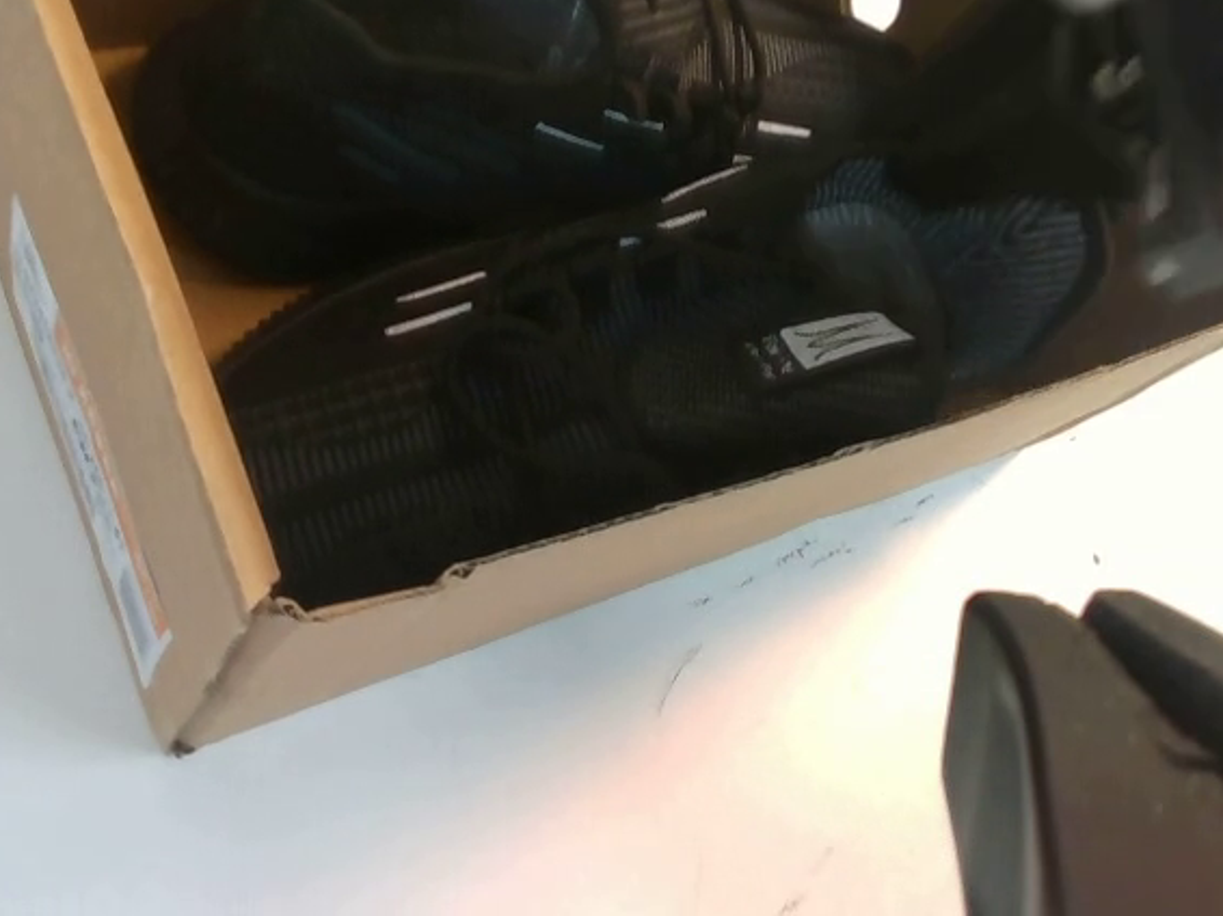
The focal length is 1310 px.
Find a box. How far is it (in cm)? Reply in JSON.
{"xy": [236, 657], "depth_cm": 22.9}
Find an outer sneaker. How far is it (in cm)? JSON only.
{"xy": [452, 72], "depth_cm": 35.0}
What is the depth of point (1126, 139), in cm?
29.9
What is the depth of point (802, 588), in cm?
43.3
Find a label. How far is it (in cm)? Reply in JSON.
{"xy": [48, 338], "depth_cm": 31.1}
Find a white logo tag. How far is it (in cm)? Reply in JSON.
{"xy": [826, 342], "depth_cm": 34.7}
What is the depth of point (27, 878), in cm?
31.3
